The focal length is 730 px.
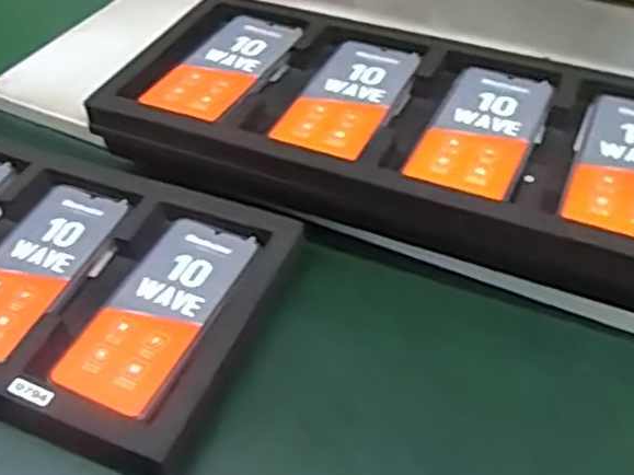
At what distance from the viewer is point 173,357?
0.494 m

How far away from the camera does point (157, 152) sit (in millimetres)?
593

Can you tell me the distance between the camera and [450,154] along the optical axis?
0.562m

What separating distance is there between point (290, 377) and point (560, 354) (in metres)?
0.187

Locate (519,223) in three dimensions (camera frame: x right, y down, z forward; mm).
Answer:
(136, -9, 501)

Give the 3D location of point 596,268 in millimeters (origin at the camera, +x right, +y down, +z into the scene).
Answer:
(185, 21, 499)

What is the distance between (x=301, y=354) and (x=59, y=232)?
0.726ft

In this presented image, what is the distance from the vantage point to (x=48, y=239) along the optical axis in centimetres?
57.2

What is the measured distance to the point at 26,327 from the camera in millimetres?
514

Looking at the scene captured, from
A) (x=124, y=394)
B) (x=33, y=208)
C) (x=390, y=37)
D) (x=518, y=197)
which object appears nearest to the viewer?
(x=124, y=394)

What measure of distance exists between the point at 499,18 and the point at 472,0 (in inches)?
2.17

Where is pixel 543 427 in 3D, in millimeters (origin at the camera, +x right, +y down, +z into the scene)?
(147, 123, 485)

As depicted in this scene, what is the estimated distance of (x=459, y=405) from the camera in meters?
0.494

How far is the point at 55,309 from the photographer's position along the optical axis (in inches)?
20.72

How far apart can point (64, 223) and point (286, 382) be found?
0.742ft

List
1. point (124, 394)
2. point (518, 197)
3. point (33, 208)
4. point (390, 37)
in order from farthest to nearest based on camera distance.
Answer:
1. point (390, 37)
2. point (33, 208)
3. point (518, 197)
4. point (124, 394)

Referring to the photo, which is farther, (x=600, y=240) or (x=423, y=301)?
(x=423, y=301)

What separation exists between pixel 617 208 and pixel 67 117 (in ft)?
1.621

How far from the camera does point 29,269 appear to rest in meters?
0.549

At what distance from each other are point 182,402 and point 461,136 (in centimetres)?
29.6

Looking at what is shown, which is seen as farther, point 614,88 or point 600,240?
point 614,88

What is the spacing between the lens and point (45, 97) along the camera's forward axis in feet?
2.322

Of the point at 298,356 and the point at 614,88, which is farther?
the point at 614,88
